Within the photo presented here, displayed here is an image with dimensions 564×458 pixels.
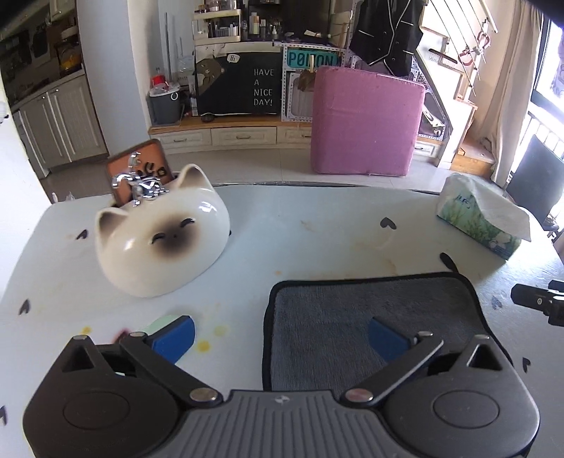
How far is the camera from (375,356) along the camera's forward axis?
0.816 feet

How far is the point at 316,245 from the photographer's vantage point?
0.356m

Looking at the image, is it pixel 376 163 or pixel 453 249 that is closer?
pixel 453 249

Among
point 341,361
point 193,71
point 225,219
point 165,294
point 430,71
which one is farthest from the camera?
point 193,71

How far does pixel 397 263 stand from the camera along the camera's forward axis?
1.123ft

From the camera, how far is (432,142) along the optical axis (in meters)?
1.824

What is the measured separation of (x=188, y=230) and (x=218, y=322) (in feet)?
0.345

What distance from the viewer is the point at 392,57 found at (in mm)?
1220

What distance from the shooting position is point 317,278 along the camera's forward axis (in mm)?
323

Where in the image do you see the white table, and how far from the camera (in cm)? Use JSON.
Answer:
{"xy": [317, 226], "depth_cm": 37.8}

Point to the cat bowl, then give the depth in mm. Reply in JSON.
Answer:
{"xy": [162, 240], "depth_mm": 247}

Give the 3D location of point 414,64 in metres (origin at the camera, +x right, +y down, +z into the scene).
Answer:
(0.919, -1.321, 1.270)

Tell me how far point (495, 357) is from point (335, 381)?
18.7cm

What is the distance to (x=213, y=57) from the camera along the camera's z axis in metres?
1.356

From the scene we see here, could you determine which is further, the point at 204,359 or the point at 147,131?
the point at 147,131

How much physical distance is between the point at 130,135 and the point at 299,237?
1.992 meters

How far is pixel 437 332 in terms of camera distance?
26.3 cm

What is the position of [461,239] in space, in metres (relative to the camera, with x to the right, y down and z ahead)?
(0.315, -0.030, 0.380)

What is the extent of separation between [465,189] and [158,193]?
44.2cm
